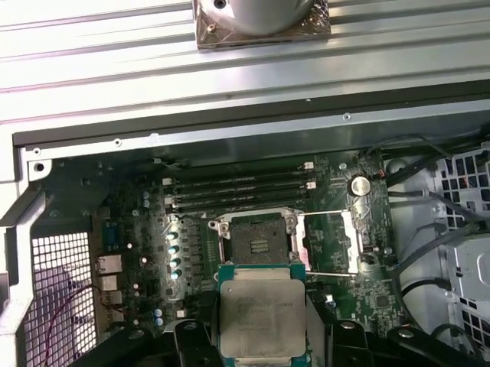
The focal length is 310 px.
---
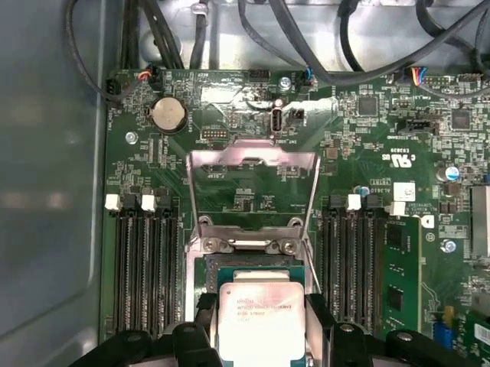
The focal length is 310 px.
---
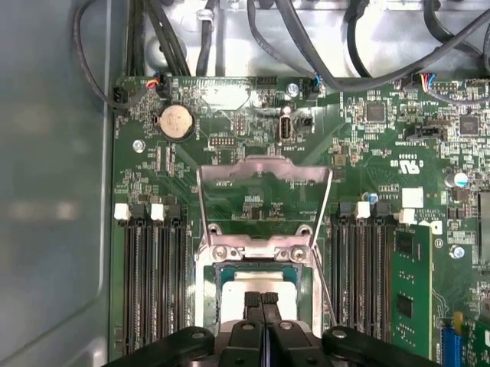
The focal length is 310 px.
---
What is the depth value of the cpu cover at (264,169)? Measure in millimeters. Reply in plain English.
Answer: I'd estimate 183mm.
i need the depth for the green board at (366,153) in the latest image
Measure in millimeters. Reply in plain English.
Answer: About 186mm.
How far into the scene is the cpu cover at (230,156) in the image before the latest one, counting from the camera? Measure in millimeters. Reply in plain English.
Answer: Maybe 186mm.
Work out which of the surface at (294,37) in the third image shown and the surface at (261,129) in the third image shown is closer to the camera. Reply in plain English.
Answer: Pretty sure it's the surface at (294,37) in the third image shown.
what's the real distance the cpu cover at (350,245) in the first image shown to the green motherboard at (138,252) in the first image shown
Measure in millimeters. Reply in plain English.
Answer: It's about 226mm.
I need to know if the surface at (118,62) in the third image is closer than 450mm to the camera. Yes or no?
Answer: yes
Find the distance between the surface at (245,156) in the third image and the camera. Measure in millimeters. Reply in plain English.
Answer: Around 185mm.
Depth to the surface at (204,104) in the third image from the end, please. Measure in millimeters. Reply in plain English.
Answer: Roughly 362mm from the viewpoint.
